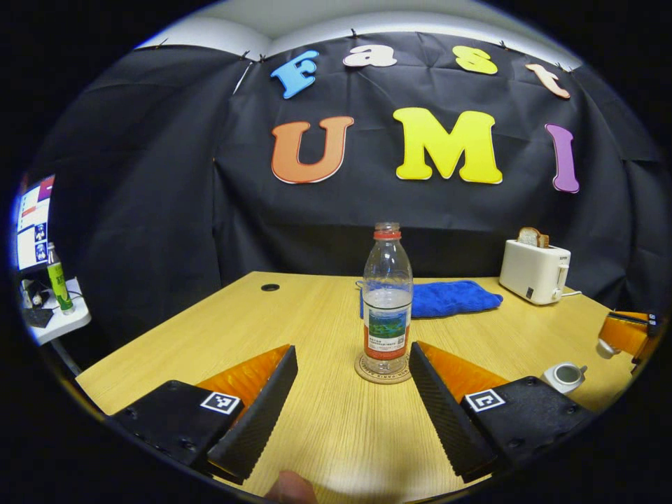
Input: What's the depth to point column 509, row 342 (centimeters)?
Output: Approx. 25.8 centimetres
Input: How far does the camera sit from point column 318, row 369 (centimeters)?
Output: Approx. 25.9 centimetres
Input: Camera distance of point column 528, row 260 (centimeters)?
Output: Approx. 39.2 centimetres
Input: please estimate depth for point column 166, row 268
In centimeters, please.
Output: Approx. 59.2 centimetres
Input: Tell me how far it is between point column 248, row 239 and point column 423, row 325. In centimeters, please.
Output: Approx. 62.3 centimetres
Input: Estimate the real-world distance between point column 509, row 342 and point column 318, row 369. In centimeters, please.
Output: Approx. 31.5 centimetres
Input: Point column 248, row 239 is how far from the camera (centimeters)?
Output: Approx. 72.8 centimetres
